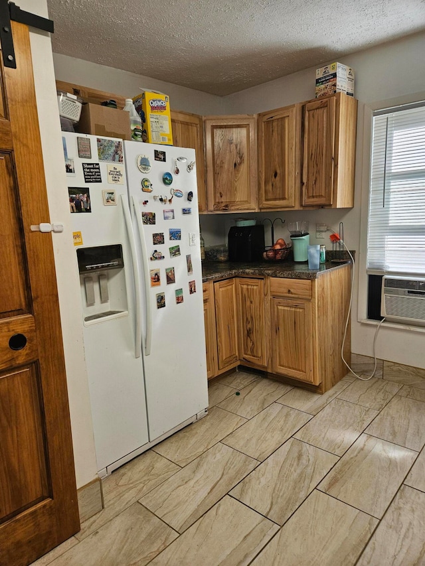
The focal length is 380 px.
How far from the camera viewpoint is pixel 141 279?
2053 millimetres

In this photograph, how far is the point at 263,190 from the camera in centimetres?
320

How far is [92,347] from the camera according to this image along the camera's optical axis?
189 centimetres

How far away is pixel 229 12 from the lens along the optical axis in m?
2.14

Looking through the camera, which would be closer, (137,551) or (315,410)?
(137,551)

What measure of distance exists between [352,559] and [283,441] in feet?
2.66

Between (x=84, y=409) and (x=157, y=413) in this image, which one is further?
(x=157, y=413)

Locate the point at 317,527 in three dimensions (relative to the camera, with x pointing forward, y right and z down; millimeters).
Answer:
(1664, 459, 1067)

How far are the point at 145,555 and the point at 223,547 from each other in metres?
0.32

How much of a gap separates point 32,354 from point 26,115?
3.04 feet

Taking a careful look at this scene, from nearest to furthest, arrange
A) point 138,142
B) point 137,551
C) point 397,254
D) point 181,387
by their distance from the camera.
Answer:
point 137,551
point 138,142
point 181,387
point 397,254

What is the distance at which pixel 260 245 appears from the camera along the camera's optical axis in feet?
11.4

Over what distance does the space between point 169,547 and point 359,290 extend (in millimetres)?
2257

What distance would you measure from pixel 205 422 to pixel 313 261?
1349 mm

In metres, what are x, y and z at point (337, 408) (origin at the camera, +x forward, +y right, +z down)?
(2.64, 0.86, 0.87)

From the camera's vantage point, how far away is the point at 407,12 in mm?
2227

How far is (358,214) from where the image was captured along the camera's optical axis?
9.87 ft

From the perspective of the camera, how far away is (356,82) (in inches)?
113

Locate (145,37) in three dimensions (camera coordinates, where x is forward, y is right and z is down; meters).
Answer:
(2.39, -0.42, -1.54)

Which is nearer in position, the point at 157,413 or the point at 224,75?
the point at 157,413

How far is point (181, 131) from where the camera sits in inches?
117

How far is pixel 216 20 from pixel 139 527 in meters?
2.70

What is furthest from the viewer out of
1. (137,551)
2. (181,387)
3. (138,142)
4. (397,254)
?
(397,254)
